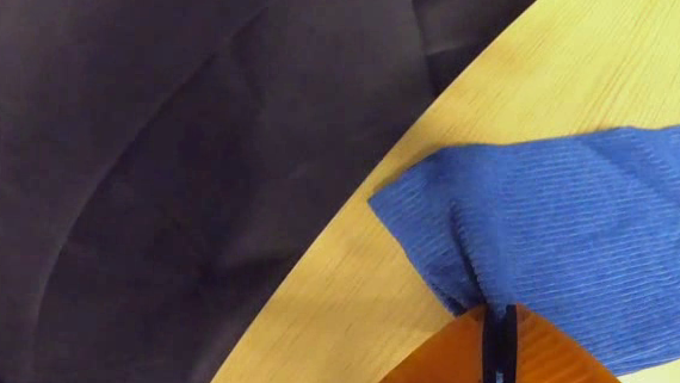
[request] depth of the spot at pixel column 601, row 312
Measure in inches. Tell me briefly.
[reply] About 5.4 inches from the camera.
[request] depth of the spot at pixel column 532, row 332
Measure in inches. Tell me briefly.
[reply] About 4.1 inches from the camera.
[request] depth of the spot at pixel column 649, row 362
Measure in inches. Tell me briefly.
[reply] About 4.6 inches from the camera.
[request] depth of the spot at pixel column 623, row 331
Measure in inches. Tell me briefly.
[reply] About 5.1 inches from the camera.
